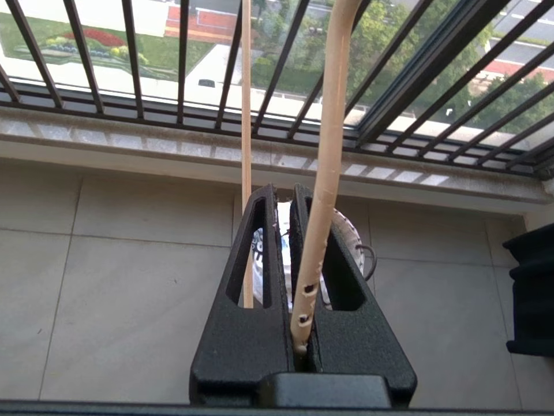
Depth of the spot at (292, 25) from the viewer, in mm? Roughly is fine. Digits only. 870
How far does the spot at (7, 380) sit from the spot at (292, 25), in mm? Roughly is fine. Digits only. 1329
Estimate depth: the spot at (139, 188). Measure in mm. Roughly is fine. Digits only. 1399
